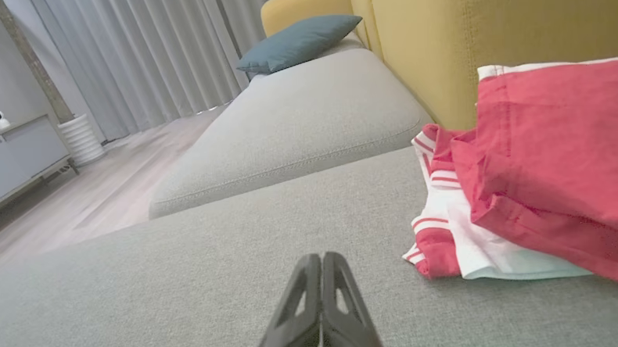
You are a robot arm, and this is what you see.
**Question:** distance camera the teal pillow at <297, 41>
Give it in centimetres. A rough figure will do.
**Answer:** about 174 centimeters

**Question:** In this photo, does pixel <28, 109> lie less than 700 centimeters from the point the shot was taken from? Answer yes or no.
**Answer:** yes

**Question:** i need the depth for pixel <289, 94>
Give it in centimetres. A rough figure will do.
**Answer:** about 105 centimeters

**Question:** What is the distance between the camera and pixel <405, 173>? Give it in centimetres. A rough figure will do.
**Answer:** about 37 centimeters

